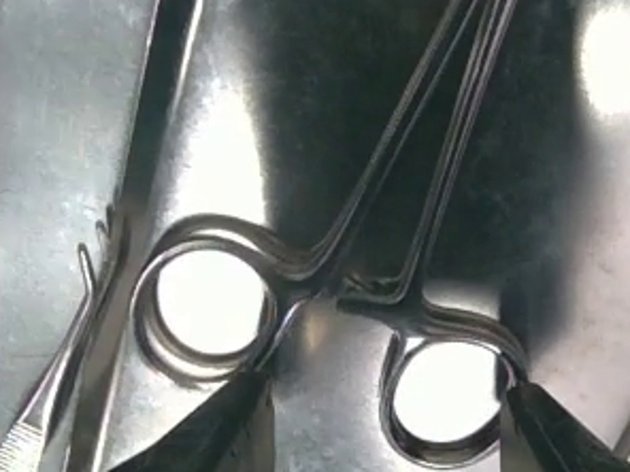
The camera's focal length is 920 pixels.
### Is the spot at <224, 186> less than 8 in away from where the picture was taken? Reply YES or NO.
YES.

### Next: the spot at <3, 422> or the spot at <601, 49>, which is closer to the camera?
spot at <601, 49>

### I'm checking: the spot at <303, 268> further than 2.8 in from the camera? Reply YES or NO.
YES.

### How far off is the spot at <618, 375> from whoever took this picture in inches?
6.1

